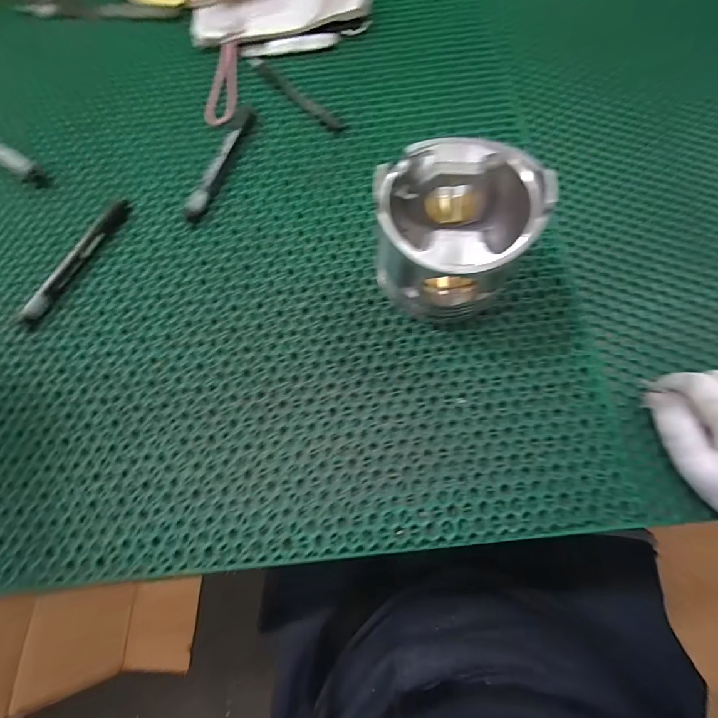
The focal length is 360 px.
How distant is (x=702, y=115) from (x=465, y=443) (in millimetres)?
433

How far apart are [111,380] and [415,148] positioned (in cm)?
30.9

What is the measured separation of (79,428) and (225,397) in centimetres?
12.3

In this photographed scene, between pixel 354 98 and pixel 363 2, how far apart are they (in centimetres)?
10.8

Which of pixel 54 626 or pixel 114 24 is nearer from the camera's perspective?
pixel 114 24

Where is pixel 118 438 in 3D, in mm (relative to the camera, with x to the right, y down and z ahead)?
(-197, 65, 297)

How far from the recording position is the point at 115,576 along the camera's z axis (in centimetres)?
26.6

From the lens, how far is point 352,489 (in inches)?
11.03

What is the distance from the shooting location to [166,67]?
1.364 feet

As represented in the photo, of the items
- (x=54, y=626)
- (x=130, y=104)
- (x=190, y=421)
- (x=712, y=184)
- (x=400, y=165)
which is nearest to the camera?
(x=400, y=165)

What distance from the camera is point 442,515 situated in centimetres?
27.2

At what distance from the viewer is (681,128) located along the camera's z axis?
371mm

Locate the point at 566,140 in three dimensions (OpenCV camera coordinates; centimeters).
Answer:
(21.2, -22.4, 37.2)

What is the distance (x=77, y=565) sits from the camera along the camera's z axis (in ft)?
0.885

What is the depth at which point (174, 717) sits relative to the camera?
0.772 metres

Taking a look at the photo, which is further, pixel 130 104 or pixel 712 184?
pixel 130 104

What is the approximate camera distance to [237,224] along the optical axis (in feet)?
1.163

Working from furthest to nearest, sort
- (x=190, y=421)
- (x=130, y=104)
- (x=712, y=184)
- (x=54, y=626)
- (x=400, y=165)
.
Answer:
1. (x=54, y=626)
2. (x=130, y=104)
3. (x=712, y=184)
4. (x=190, y=421)
5. (x=400, y=165)

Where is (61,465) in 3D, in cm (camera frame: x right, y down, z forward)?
(-23.9, 8.6, 29.2)

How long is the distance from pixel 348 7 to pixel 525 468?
0.505 meters

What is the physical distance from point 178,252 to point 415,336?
23.9 cm

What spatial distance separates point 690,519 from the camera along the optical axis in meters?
0.270

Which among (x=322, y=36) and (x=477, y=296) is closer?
(x=477, y=296)
